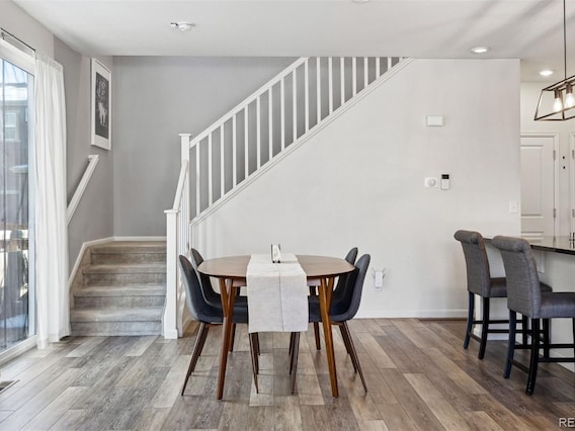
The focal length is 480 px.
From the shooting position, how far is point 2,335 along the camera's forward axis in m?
3.63

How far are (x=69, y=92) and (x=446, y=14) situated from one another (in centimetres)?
351

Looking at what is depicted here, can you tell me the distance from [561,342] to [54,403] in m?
3.41

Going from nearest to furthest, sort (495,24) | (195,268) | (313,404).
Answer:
(313,404) < (195,268) < (495,24)

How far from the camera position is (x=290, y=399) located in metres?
2.85

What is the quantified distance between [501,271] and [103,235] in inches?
168

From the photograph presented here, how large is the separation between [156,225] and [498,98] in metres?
4.23

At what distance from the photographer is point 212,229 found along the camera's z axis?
16.5 ft

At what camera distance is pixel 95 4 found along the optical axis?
11.8 ft

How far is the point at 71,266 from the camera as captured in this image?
4634mm

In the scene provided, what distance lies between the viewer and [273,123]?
5.98 metres

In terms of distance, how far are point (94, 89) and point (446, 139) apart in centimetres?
385

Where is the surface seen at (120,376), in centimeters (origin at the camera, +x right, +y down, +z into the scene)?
(-113, 109, 326)

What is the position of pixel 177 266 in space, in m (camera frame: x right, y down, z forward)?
(-1.00, 0.47, 4.40)

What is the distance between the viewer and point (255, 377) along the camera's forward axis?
303cm

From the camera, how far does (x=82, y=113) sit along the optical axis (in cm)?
499

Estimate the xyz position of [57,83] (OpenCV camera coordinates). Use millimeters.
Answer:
(-1981, -1138, 4162)

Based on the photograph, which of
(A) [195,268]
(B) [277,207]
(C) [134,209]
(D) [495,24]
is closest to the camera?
(A) [195,268]

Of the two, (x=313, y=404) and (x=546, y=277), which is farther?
(x=546, y=277)

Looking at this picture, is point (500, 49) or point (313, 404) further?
point (500, 49)

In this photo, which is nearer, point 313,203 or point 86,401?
point 86,401

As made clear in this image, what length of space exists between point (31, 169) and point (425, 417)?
3.54 meters

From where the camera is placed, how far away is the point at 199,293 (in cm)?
303
